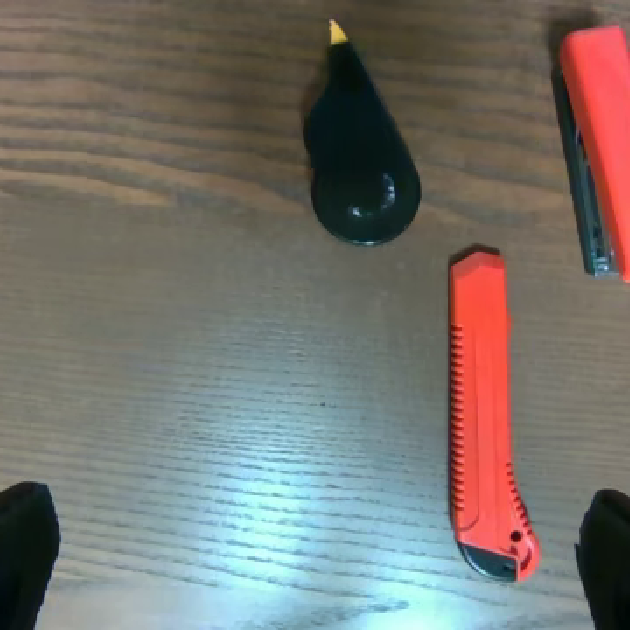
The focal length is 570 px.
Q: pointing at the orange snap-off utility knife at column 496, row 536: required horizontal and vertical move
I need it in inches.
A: right 3.2, down 5.0
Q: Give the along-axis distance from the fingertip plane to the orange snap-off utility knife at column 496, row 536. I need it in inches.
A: 4.5
